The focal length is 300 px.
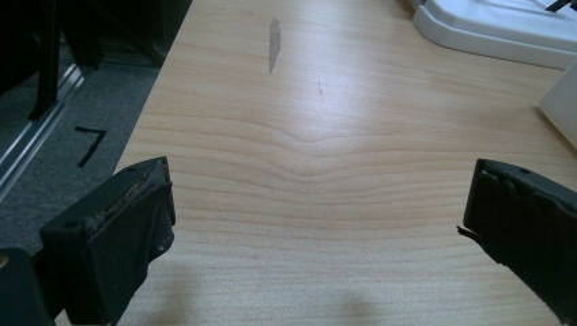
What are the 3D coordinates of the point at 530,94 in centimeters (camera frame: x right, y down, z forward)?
(21.1, -5.9, 25.3)

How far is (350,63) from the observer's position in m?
0.227

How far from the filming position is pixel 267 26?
0.244 m

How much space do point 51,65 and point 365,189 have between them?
1105mm

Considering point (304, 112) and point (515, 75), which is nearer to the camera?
point (304, 112)

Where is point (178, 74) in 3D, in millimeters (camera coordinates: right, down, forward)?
(-65, -53, 177)

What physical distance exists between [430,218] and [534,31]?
265 millimetres

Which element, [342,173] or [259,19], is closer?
[342,173]

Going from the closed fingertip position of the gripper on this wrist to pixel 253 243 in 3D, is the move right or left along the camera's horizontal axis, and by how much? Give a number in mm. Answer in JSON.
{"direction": "left", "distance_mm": 24}

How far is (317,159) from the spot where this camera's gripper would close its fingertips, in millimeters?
39

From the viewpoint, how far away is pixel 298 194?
13.3 centimetres

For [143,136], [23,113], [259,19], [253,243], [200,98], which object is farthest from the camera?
[23,113]

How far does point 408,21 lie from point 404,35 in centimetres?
4.9

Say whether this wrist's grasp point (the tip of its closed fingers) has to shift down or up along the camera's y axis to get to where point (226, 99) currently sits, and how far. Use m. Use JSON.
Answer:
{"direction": "up", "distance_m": 0.043}

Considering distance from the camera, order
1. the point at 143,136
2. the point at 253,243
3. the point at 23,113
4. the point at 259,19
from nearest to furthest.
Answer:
the point at 253,243 → the point at 143,136 → the point at 259,19 → the point at 23,113

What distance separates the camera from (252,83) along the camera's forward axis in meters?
0.185

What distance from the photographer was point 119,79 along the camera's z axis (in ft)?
3.433

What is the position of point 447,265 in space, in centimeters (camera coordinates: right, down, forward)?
(6.7, 4.3, 12.3)

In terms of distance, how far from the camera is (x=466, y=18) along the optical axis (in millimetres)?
270

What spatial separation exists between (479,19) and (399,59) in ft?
0.320

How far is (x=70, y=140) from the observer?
0.832 meters

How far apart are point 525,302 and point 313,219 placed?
0.301 feet

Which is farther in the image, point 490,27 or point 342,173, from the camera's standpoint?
point 490,27

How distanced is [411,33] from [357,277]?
274 mm

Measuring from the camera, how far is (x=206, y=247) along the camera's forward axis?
10.9 centimetres

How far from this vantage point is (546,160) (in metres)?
0.190

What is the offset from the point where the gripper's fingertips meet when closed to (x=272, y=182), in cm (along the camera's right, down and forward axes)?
(-1.7, 0.3, 2.3)
